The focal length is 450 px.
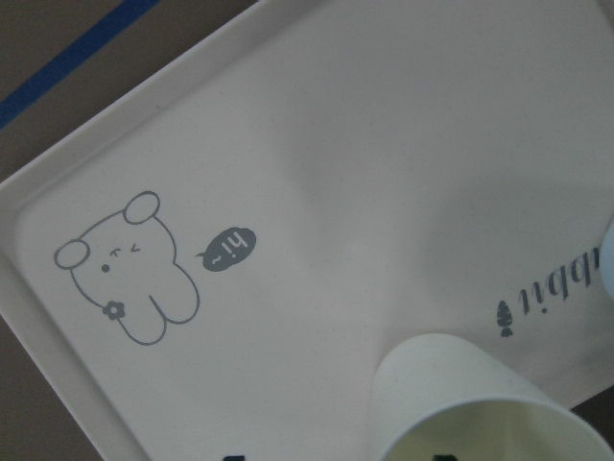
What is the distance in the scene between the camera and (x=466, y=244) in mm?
204

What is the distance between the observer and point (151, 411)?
0.723ft

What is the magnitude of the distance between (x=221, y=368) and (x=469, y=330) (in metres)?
0.120

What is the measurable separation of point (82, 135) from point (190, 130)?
4.7 centimetres

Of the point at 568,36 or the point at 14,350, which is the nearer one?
the point at 568,36

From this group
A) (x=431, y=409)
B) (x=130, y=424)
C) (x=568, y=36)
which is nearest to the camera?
(x=431, y=409)

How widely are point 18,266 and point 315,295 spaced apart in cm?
14.3

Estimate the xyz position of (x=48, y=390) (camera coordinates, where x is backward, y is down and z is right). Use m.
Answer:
(-0.224, 0.079, -0.130)

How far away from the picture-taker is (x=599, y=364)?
0.680 ft

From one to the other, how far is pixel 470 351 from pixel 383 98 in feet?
0.380

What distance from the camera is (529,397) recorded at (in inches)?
6.03

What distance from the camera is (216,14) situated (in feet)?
0.654

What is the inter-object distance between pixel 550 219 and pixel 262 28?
154mm

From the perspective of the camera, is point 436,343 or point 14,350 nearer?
point 436,343

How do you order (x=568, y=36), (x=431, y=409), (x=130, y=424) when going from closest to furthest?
1. (x=431, y=409)
2. (x=568, y=36)
3. (x=130, y=424)

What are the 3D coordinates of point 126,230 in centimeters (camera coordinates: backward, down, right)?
(-21.0, -0.1, -8.5)

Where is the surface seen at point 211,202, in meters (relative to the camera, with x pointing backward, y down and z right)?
(-0.207, -0.014, -0.044)

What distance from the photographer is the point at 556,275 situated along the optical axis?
0.669 ft

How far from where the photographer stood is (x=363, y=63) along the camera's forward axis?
0.197 m

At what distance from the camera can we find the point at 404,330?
0.210 metres

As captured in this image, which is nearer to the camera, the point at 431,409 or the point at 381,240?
the point at 431,409

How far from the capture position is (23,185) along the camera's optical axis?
0.665 feet

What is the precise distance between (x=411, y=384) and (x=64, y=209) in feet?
0.569
